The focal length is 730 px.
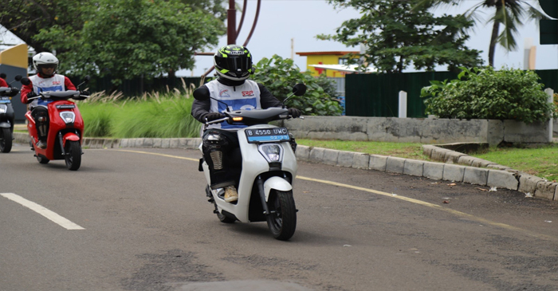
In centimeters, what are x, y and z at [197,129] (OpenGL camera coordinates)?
(-195, 38, -1739)

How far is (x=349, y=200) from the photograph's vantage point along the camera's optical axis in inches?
334

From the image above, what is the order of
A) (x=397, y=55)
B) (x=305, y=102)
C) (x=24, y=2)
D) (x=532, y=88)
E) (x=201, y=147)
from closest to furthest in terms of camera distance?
(x=201, y=147) → (x=532, y=88) → (x=305, y=102) → (x=397, y=55) → (x=24, y=2)

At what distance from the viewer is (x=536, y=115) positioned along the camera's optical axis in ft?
44.0

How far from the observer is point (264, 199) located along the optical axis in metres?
6.06

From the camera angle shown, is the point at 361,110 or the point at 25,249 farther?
the point at 361,110

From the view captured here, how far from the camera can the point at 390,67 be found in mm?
24750

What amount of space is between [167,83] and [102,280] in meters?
25.5

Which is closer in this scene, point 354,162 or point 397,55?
point 354,162

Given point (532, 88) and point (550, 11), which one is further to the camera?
point (532, 88)

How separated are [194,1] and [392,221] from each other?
147 feet

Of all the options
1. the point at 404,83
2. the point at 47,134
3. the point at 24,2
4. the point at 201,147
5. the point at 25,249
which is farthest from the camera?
the point at 24,2

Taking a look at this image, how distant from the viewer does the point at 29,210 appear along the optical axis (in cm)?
739

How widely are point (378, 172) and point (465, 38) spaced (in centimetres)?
1592

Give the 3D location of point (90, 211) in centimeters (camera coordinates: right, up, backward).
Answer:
(-192, -67, -742)

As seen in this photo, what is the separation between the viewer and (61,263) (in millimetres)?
5180

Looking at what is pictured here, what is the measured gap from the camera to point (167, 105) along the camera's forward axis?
744 inches

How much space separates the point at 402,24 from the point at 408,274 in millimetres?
20675

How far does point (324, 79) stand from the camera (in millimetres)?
26031

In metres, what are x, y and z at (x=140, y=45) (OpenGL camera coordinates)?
(-5.32, 3.83, -28.05)

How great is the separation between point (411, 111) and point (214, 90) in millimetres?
14432

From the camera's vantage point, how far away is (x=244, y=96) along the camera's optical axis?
6824 millimetres

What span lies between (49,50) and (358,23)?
14747mm
